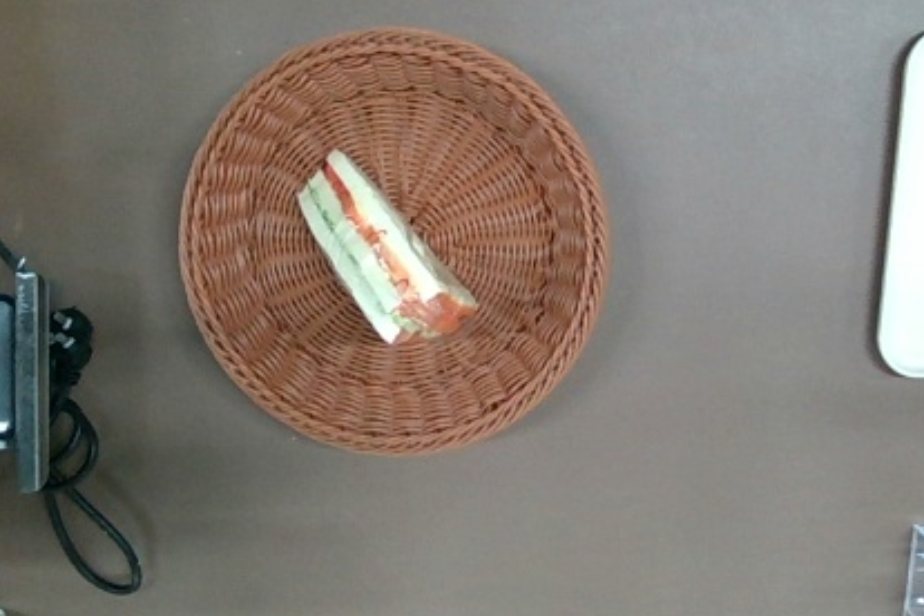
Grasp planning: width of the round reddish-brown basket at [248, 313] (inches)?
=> That'd be about 11.6 inches.
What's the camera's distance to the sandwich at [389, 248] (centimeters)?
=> I'd say 54.9 centimeters.
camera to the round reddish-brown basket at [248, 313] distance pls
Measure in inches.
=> About 24.6 inches from the camera.
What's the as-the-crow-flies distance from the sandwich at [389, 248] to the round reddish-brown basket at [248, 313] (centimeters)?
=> I'd say 14.2 centimeters.
